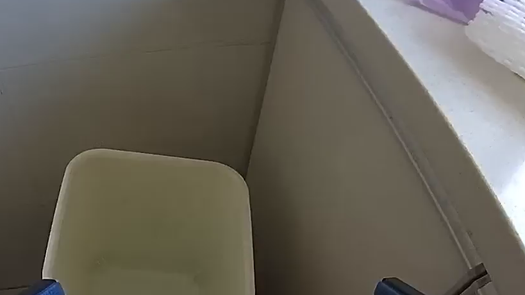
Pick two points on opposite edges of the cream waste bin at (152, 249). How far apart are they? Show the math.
Real span ≈ 22.0 cm
Edges: (46, 253), (254, 278)
Apparent span = √((254 − 46)² + (278 − 253)²) = 209 px
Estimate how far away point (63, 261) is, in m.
0.499
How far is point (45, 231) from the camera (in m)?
0.768
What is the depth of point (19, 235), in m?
0.756
